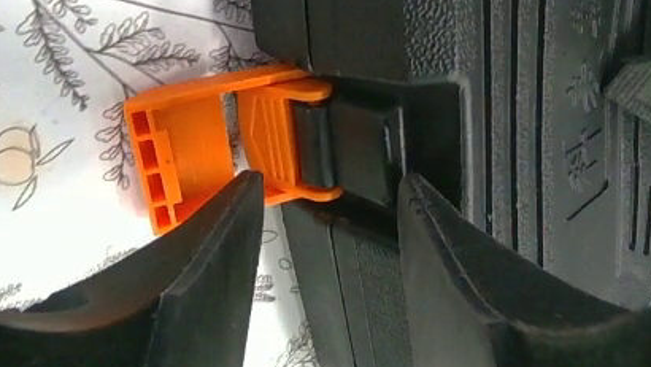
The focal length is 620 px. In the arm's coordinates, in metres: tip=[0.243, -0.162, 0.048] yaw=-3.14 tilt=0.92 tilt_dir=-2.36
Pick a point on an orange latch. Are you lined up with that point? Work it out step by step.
Orange latch: at (178, 119)
Going straight down, the gripper lands at: (306, 172)
Error right in the picture ≈ -0.021 m
Error up in the picture ≈ 0.012 m
Picture right, in the arm's axes = (cos(yaw), sin(yaw)) = (cos(-3.14), sin(-3.14)) = (-1.000, -0.002)
Picture up, in the arm's axes = (-sin(yaw), cos(yaw)) = (0.002, -1.000)
Move = error right × picture right + error up × picture up = -0.021 × (-1.000, -0.002) + 0.012 × (0.002, -1.000) = (0.021, -0.012) m
Target = tip + move = (0.243, -0.162) + (0.021, -0.012) = (0.264, -0.174) m
Distance to move = √(0.021² + (-0.012)²) = 0.024 m
Lined up (within 0.02 m)? 0.024 ≥ 0.02, so no
